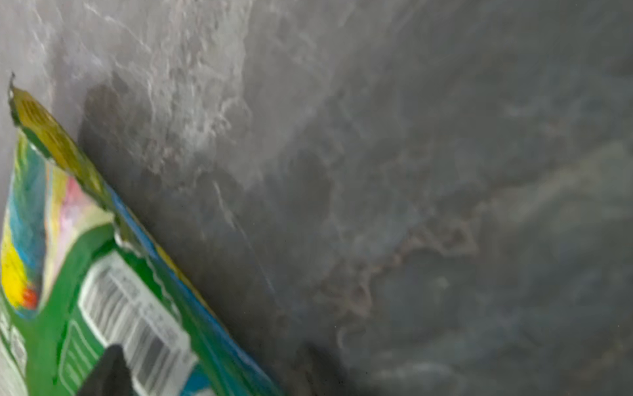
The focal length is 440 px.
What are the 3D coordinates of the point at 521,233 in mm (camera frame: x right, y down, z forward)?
(29, 4, 76)

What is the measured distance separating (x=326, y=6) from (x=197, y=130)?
0.045 m

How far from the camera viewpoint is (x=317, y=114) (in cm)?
9.0

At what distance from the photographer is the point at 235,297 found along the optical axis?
11.4cm

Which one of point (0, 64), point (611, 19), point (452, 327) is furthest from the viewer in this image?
point (0, 64)

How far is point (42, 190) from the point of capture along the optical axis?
0.396 feet

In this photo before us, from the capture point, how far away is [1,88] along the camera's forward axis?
0.185 m

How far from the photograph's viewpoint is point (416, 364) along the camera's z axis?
0.090 m

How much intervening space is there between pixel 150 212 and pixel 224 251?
3.2 cm

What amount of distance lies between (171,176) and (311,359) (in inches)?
2.21

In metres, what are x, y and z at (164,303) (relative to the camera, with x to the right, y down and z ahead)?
(-0.036, 0.023, 0.103)

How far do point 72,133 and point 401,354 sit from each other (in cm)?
12.9

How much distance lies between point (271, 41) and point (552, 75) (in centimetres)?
4.9

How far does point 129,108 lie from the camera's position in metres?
0.125

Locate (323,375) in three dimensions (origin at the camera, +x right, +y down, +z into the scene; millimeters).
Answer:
(0, 32, 96)

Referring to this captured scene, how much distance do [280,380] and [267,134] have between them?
53mm

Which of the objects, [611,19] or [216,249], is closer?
[611,19]

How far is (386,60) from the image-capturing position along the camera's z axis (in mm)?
80

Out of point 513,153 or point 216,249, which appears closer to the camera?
point 513,153

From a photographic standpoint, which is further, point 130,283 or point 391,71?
point 130,283

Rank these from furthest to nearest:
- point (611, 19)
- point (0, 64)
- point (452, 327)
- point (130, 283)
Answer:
point (0, 64)
point (130, 283)
point (452, 327)
point (611, 19)

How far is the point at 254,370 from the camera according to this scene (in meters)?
0.107

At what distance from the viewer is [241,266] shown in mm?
110
